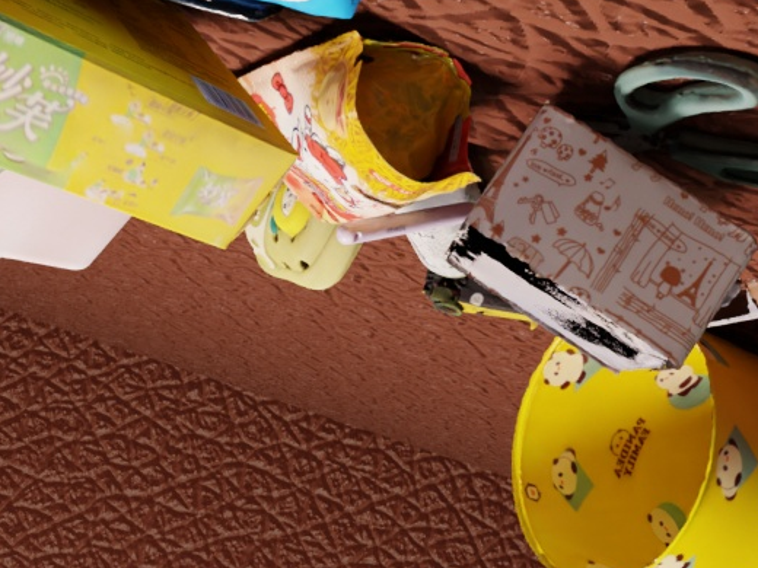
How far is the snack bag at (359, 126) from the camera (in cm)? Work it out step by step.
Edges: (280, 131), (468, 76)
Real size ≈ 11.7 cm
Size in the image = √((468 - 280)² + (131 - 76)²) = 196 px
Focal length ≈ 1340 px
Distance from the camera = focal length · real size / size in the image = 1340 · 11.7 / 196 = 80.0 cm
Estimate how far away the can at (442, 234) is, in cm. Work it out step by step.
Edges: (462, 170), (440, 276)
Real size ≈ 7.4 cm
Size in the image = √((462 - 440)² + (276 - 170)²) = 108 px
Distance from the camera = focal length · real size / size in the image = 1340 · 7.4 / 108 = 91.8 cm
